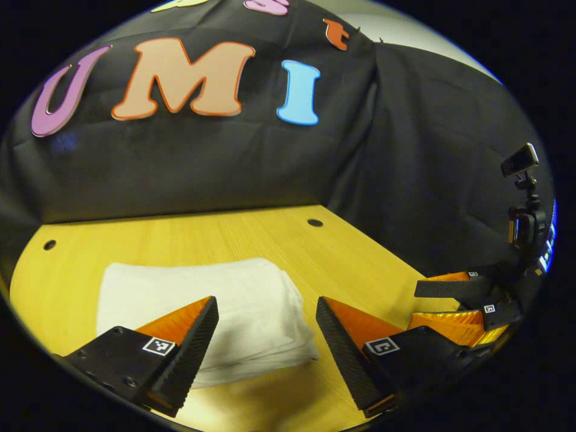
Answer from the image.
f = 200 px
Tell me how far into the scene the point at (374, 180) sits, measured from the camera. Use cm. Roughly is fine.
81 cm
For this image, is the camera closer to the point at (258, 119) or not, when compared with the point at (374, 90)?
yes
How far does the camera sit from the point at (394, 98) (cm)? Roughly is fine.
63 cm
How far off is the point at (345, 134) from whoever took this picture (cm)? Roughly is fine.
66 cm
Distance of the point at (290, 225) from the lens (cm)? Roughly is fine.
60 cm
